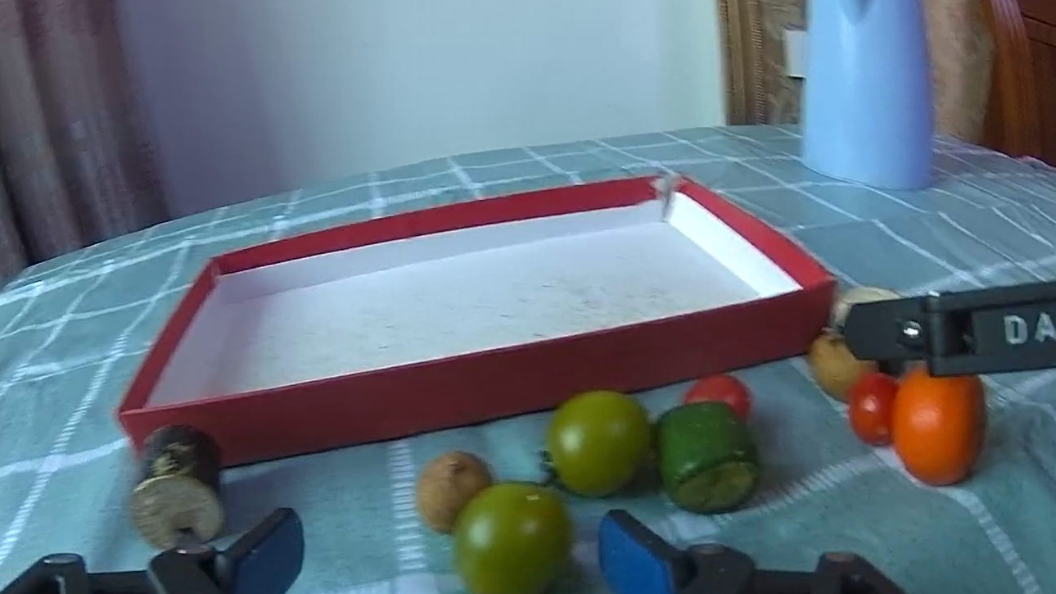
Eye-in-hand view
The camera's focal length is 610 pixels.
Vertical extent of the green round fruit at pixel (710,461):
26 millimetres
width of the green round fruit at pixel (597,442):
34 millimetres
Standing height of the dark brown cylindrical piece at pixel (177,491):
29 millimetres
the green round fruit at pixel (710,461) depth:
168 millimetres
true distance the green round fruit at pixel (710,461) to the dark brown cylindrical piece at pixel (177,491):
171 millimetres
